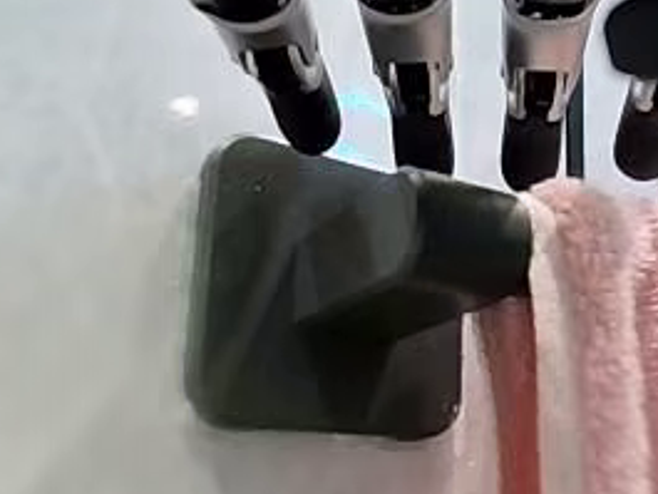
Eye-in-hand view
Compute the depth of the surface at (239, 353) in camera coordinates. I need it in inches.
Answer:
7 in
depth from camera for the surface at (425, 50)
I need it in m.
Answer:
0.15 m
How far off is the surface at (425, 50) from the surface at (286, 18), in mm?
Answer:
27 mm
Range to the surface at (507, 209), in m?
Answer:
0.15 m
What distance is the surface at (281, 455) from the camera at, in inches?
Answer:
7 in
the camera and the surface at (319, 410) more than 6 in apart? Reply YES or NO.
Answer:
YES
